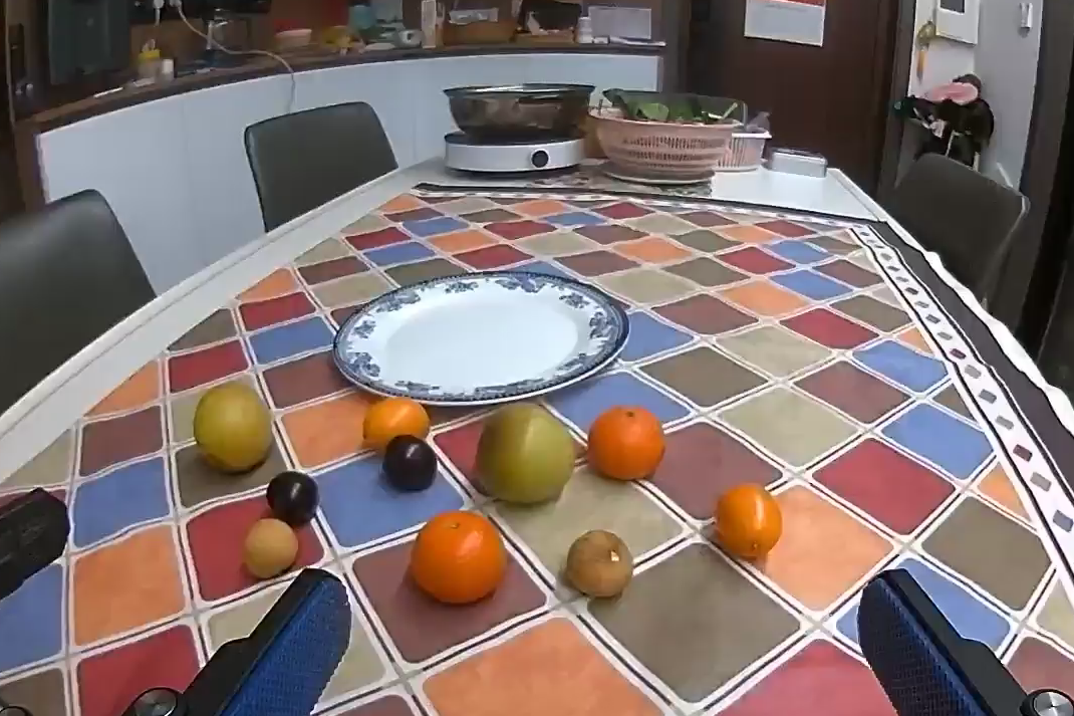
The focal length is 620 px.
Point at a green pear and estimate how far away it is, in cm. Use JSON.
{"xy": [524, 452], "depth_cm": 28.5}
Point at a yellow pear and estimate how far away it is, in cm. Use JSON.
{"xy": [231, 428], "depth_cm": 29.6}
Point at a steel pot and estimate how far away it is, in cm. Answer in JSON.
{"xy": [516, 129], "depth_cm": 94.8}
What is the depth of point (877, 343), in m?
0.487
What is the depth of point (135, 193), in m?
0.912
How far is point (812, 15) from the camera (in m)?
2.111
